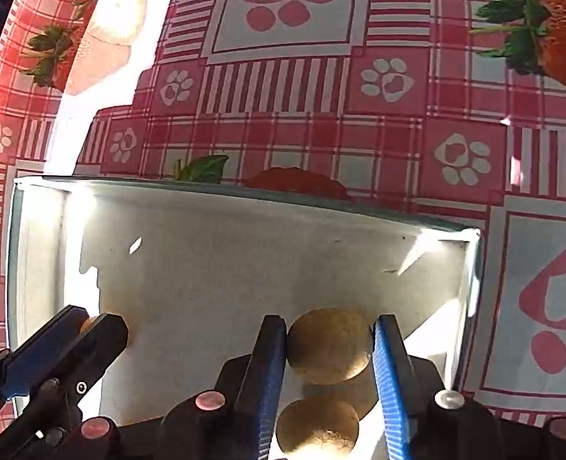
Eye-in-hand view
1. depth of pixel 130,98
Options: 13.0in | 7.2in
7.2in
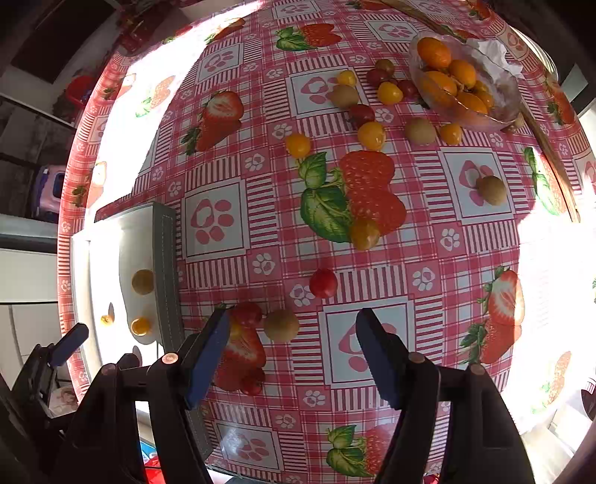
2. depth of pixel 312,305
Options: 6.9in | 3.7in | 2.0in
6.9in
